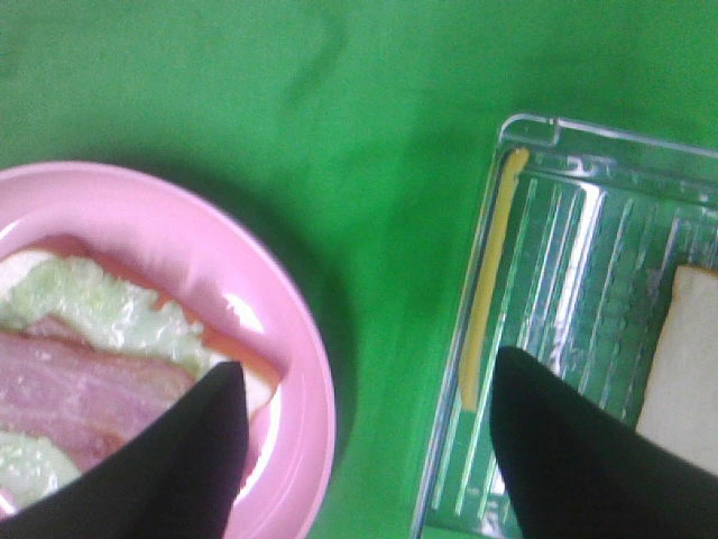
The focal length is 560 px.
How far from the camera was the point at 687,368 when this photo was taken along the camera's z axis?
237 millimetres

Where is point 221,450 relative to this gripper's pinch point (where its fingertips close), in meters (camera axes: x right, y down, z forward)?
(-0.025, 0.005, -0.019)

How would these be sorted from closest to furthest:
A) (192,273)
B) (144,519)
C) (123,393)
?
(144,519) < (123,393) < (192,273)

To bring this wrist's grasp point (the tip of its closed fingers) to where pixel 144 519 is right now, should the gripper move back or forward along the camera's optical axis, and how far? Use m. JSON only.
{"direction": "back", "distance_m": 0.053}

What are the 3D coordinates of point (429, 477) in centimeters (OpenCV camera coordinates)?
(3.4, 11.2, 27.6)

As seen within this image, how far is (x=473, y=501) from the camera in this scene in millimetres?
275

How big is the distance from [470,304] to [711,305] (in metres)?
0.097

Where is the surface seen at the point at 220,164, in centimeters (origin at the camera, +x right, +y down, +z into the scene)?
(-6.4, -3.9, 26.0)

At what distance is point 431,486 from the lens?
0.276 metres

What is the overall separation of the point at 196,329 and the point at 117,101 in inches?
4.34

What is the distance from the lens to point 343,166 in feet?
0.850

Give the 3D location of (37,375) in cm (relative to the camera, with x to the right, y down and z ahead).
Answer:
(-13.6, 5.4, 24.0)

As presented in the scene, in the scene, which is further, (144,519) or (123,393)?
(123,393)

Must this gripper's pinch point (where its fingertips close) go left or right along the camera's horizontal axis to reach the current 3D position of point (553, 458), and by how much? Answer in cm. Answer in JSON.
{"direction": "right", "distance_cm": 3.0}

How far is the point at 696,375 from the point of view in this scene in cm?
23.2

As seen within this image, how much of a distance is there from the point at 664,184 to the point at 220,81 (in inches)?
8.18

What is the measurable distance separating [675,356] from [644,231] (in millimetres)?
57

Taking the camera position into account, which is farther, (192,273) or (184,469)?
(192,273)

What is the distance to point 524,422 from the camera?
9.9 centimetres

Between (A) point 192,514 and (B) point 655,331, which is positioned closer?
(A) point 192,514

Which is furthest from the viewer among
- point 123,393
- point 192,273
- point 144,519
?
point 192,273

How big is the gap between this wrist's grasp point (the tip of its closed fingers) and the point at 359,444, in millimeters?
169

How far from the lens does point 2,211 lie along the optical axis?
249 millimetres

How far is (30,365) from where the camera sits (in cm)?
23.9

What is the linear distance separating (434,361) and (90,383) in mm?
153

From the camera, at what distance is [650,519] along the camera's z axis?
61mm

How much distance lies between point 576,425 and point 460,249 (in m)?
0.179
